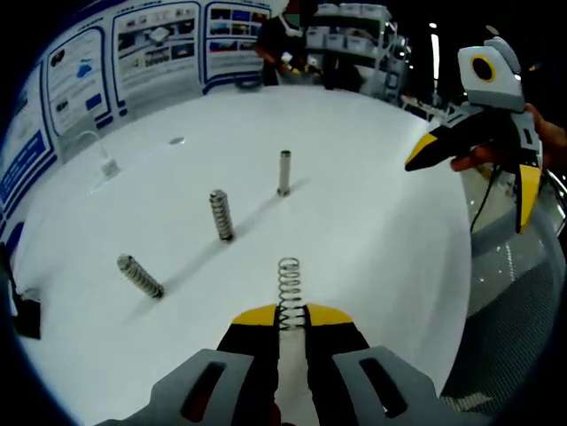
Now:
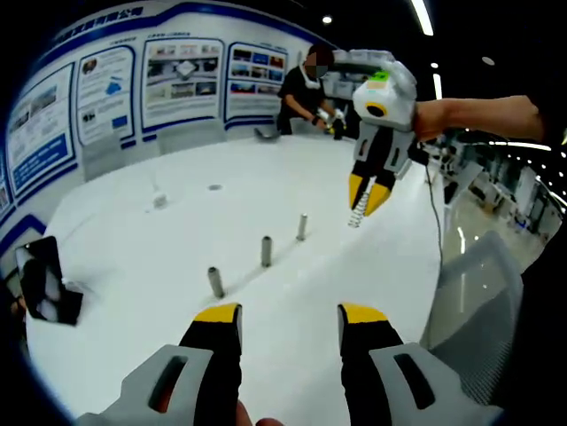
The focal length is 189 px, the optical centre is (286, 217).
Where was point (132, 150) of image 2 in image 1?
[109, 126]
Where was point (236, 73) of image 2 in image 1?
[214, 32]
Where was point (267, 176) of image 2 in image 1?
[243, 121]
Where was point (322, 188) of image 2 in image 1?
[312, 130]
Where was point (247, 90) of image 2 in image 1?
[228, 47]
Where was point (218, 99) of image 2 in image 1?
[197, 60]
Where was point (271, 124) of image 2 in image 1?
[257, 80]
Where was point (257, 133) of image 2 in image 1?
[237, 83]
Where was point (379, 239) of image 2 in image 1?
[394, 192]
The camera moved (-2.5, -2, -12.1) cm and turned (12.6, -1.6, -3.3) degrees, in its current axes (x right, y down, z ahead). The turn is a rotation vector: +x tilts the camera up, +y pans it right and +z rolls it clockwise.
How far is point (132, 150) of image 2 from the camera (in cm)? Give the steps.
Same point in image 1: (109, 126)
Lens distortion: too large to triangulate
Depth by eye ~ 136.8 cm
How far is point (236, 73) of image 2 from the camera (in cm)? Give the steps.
Same point in image 1: (214, 32)
Lens distortion: too large to triangulate
Depth by eye ~ 172.2 cm
